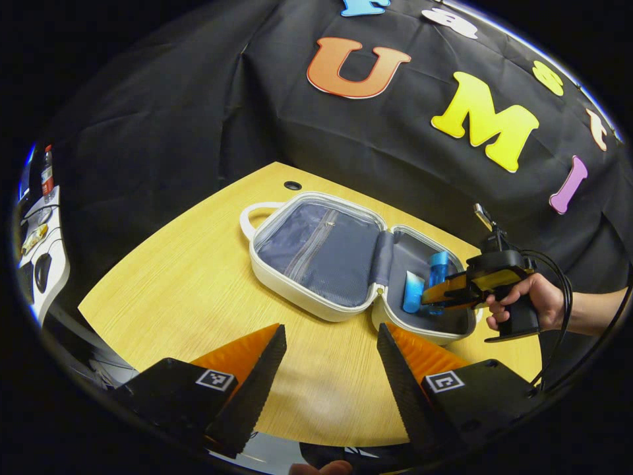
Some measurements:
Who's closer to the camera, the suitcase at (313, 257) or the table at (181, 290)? The table
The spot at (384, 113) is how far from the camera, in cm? 49.1 cm
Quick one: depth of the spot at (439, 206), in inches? 24.1 in
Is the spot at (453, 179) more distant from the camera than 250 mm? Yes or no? Yes
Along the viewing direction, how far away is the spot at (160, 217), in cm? 64.8 cm
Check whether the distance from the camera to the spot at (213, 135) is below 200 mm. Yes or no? No
